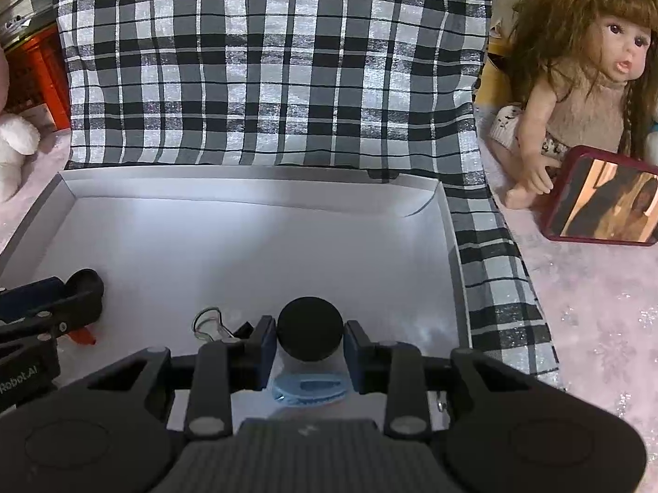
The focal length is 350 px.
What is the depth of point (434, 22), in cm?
22.8
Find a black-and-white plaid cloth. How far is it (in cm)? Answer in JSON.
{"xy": [201, 56], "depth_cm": 25.2}
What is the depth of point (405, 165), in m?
0.27
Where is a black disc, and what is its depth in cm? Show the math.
Pixel: (309, 325)
Opposite edges: (310, 296), (310, 361)
Size in pixels = 361 − 296 = 65 px
Physical size ≈ 3.0 cm
Distance from the camera = focal length × physical size / size in pixels = 350 × 3.0 / 65 = 16.2 cm
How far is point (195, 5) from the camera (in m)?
0.22
